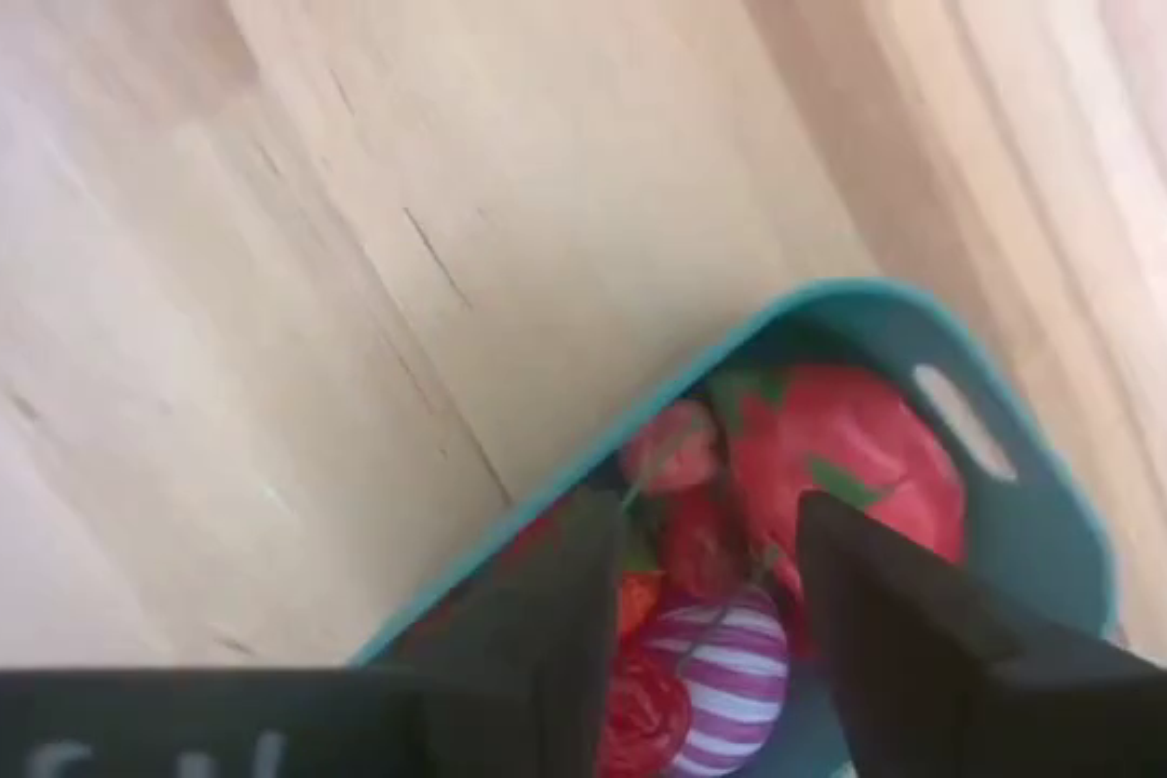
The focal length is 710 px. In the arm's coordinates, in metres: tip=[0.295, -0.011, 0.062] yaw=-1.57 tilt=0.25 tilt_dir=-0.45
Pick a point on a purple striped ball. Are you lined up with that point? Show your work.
Purple striped ball: pixel (712, 660)
Where the gripper would land: (685, 460)
Offset right in the image ≈ 0.005 m
Offset up in the image ≈ -0.041 m
Image right, in the arm's axes = (cos(yaw), sin(yaw)) = (cos(-1.57), sin(-1.57)) = (0.001, -1.000)
Image up, in the arm's axes = (-sin(yaw), cos(yaw)) = (1.000, 0.001)
Move = offset right × image right + offset up × image up = 0.005 × (0.001, -1.000) + (-0.041) × (1.000, 0.001) = (-0.041, -0.005) m
New position = tip + move = (0.295, -0.011) + (-0.041, -0.005) = (0.254, -0.016) m
Length of the move = √((-0.041)² + (-0.005)²) = 0.041 m
Lined up (within 0.02 m)? 0.041 ≥ 0.02, so no
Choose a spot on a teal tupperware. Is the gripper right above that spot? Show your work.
Teal tupperware: pixel (1003, 465)
Where the gripper would land: (685, 460)
Offset right in the image ≈ 0.064 m
Offset up in the image ≈ -0.001 m
Image right, in the arm's axes = (cos(yaw), sin(yaw)) = (cos(-1.57), sin(-1.57)) = (0.001, -1.000)
Image up, in the arm's axes = (-sin(yaw), cos(yaw)) = (1.000, 0.001)
Move = offset right × image right + offset up × image up = 0.064 × (0.001, -1.000) + (-0.001) × (1.000, 0.001) = (-0.001, -0.064) m
New position = tip + move = (0.295, -0.011) + (-0.001, -0.064) = (0.294, -0.075) m
Length of the move = √((-0.001)² + (-0.064)²) = 0.064 m
Lined up (within 0.02 m)? 0.064 ≥ 0.02, so no
